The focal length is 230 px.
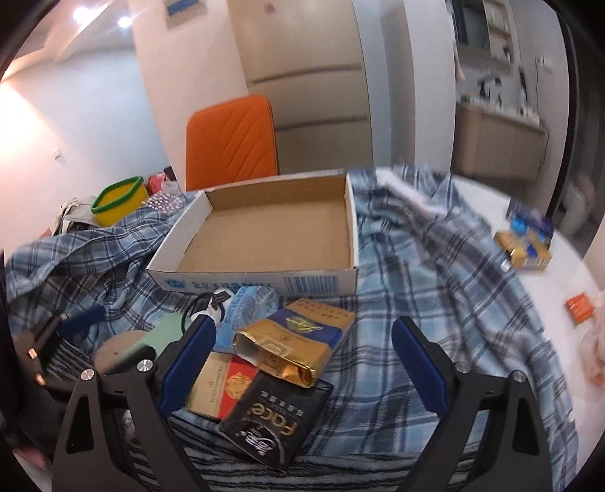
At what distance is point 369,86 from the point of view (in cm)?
119.4

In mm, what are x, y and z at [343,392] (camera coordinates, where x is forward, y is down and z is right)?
(150, 105, 31)

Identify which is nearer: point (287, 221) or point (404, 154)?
point (287, 221)

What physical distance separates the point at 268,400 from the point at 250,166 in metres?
0.61

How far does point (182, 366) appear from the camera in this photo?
7.1 centimetres

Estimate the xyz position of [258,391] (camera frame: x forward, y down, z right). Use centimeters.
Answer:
(12.3, 8.5, -2.6)

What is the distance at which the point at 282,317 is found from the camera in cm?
16.5

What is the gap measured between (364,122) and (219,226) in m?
0.88

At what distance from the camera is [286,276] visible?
0.21m

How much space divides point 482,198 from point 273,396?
42.6 cm

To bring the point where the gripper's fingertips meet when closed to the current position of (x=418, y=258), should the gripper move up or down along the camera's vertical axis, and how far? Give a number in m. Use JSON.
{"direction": "up", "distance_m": 0.031}

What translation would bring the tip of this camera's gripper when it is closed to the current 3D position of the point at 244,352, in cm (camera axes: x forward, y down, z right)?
(0.9, 2.8, -3.8)

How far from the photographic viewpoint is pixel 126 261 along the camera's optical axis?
0.28 meters

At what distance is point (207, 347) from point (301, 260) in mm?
179

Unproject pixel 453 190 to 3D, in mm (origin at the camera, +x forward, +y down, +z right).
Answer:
(301, -98, 239)

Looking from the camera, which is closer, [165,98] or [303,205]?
[303,205]

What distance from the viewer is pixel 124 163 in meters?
2.20

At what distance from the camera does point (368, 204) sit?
32.5cm

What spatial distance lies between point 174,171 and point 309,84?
137.8cm

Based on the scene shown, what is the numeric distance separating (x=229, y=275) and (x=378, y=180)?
12.26 inches

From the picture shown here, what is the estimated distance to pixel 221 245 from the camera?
12.17 inches

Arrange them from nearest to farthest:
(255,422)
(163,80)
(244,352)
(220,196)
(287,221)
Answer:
(255,422), (244,352), (287,221), (220,196), (163,80)

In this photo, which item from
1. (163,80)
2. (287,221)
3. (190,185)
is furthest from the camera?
(163,80)

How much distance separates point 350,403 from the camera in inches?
5.59

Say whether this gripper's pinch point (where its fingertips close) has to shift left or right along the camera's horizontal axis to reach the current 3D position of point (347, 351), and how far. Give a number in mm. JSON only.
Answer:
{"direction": "right", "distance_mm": 37}

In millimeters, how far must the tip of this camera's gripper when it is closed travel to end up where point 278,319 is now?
37

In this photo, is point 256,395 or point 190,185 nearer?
point 256,395
